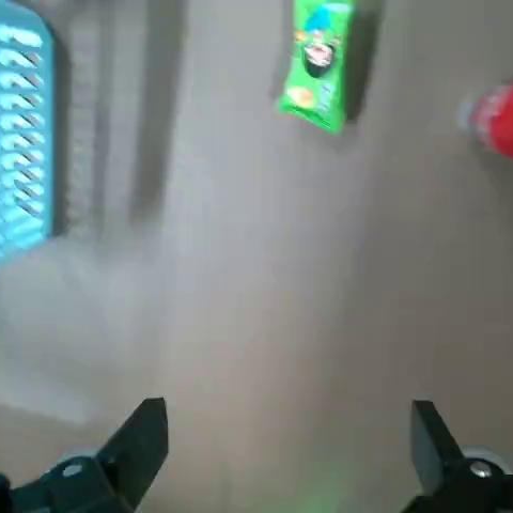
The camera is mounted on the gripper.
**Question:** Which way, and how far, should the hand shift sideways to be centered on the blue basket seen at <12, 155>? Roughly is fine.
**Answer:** 0.31 meters left.

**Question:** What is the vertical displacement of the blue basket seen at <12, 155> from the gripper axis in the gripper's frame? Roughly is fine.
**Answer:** 0.13 meters up.

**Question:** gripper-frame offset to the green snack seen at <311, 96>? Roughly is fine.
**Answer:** 0.00 meters right; 0.17 meters up; 0.24 meters forward.

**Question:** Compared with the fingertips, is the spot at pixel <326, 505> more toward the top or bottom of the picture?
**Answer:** Bottom.

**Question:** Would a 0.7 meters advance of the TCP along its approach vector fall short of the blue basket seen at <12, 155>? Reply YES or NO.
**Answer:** NO.

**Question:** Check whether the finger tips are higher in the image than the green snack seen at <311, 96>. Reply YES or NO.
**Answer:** NO.

